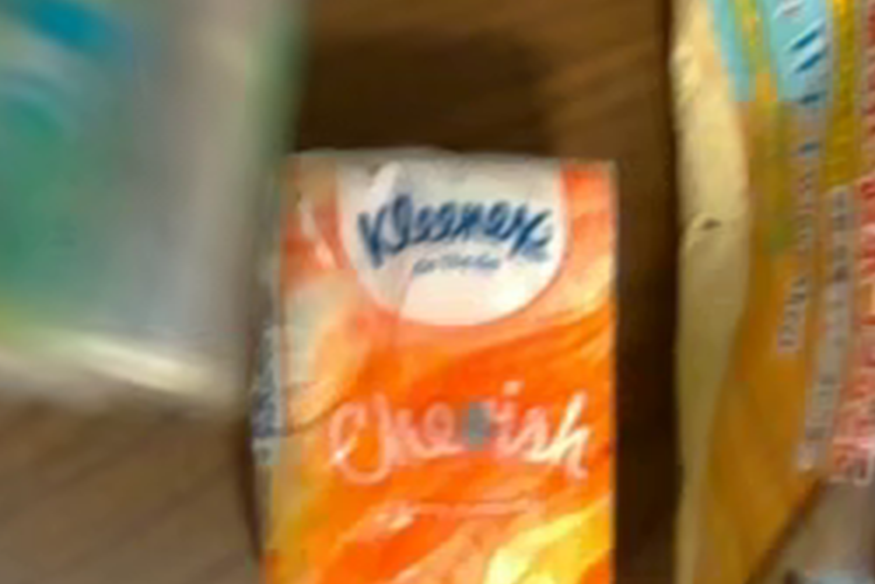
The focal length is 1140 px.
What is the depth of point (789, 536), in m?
0.168
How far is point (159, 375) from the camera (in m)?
0.164
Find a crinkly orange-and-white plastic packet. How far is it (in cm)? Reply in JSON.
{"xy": [439, 344], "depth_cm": 16.9}
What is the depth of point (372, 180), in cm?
16.9
